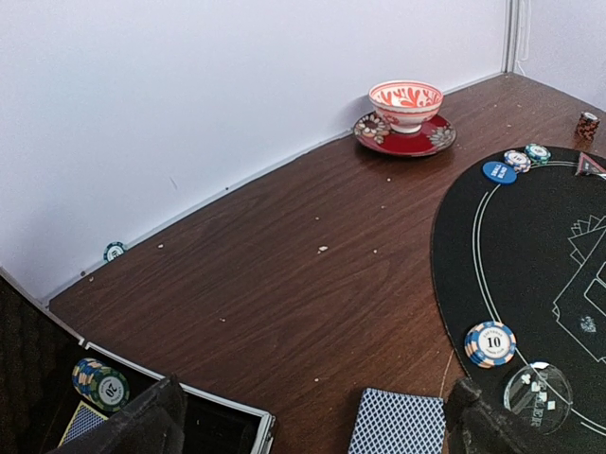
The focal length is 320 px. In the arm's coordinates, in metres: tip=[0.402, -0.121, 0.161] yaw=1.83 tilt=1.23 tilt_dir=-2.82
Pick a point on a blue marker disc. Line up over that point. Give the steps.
Blue marker disc: pixel (497, 172)
Where the gripper would land: (347, 453)
Error right in the picture ≈ 0.227 m
Error up in the picture ≈ 0.298 m
Picture right, in the arm's axes = (cos(yaw), sin(yaw)) = (cos(1.83), sin(1.83)) = (-0.256, 0.967)
Picture up, in the arm's axes = (-sin(yaw), cos(yaw)) = (-0.967, -0.256)
Move = error right · picture right + error up · picture up = 0.227 · (-0.256, 0.967) + 0.298 · (-0.967, -0.256) = (-0.346, 0.143) m
New position = tip + move = (0.402, -0.121) + (-0.346, 0.143) = (0.056, 0.022) m
Length of the move = √((-0.346)² + 0.143²) = 0.374 m
Lined up already (within 0.02 m)? 0.374 ≥ 0.02, so no
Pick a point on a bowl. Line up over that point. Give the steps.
Bowl: pixel (401, 113)
Where the gripper would land: (347, 453)
Error right in the picture ≈ 0.110 m
Error up in the picture ≈ 0.389 m
Picture right, in the arm's axes = (cos(yaw), sin(yaw)) = (cos(1.83), sin(1.83)) = (-0.256, 0.967)
Picture up, in the arm's axes = (-sin(yaw), cos(yaw)) = (-0.967, -0.256)
Move = error right · picture right + error up · picture up = 0.110 · (-0.256, 0.967) + 0.389 · (-0.967, -0.256) = (-0.404, 0.007) m
New position = tip + move = (0.402, -0.121) + (-0.404, 0.007) = (-0.002, -0.114) m
Length of the move = √((-0.404)² + 0.007²) = 0.404 m
Lined up already (within 0.02 m)? 0.404 ≥ 0.02, so no
